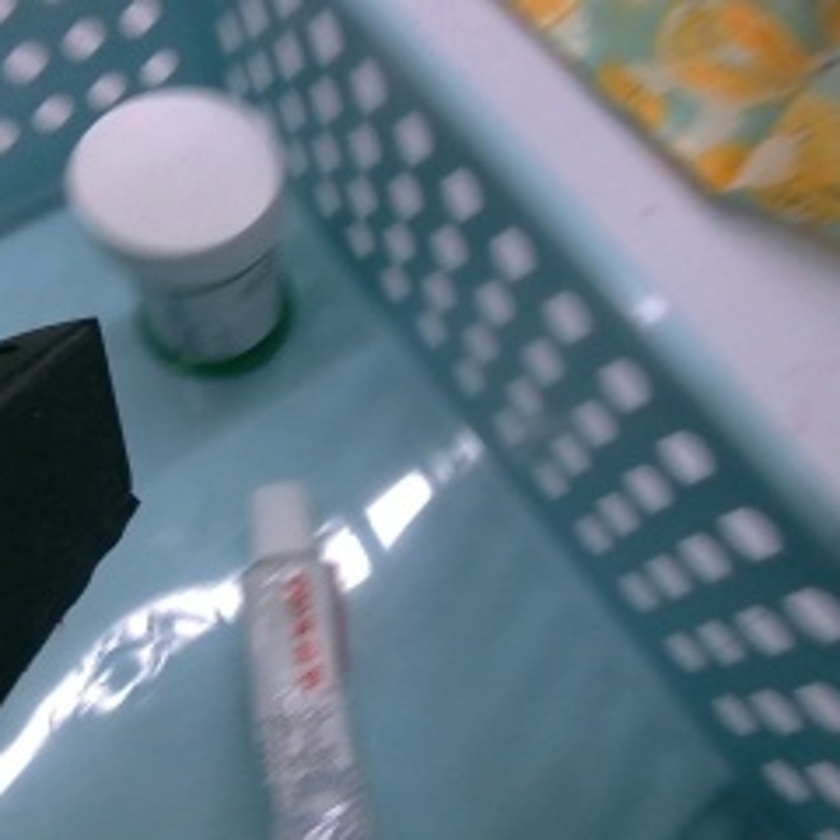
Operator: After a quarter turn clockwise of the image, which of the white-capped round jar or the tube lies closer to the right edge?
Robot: the white-capped round jar
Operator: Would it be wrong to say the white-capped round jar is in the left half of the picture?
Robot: no
